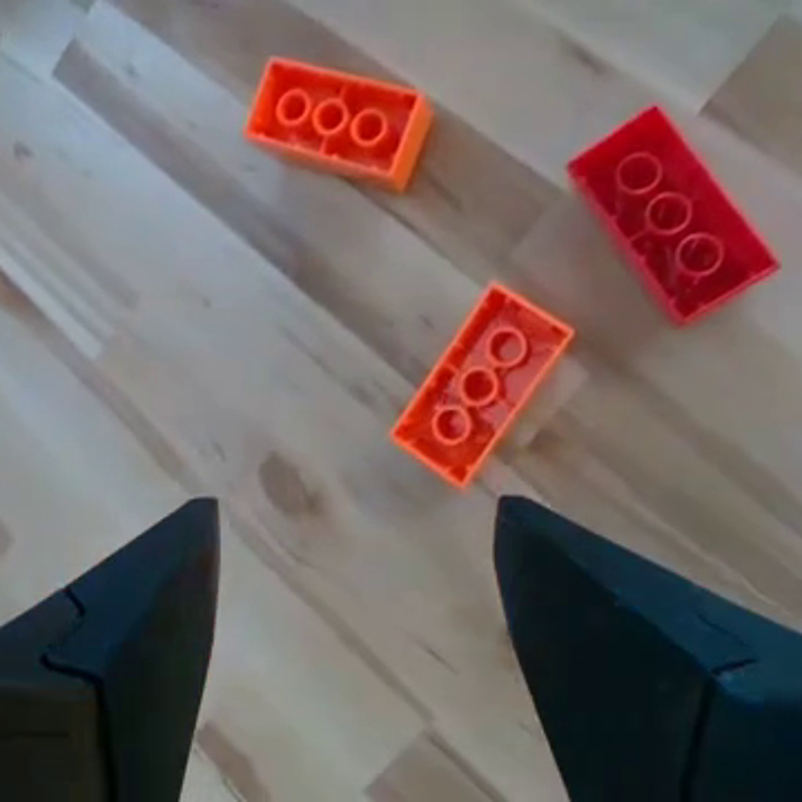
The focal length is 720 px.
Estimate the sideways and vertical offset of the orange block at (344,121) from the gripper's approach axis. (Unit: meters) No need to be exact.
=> 0.01 meters to the right / 0.06 meters up
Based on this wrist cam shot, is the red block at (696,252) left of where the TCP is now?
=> No
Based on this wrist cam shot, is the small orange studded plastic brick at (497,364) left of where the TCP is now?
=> No
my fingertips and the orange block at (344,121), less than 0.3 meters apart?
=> Yes
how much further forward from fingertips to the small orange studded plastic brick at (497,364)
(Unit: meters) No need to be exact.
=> 0.14 meters
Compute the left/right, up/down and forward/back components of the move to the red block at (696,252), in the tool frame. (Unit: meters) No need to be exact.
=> 0.11 meters to the right / 0.02 meters up / 0.13 meters forward
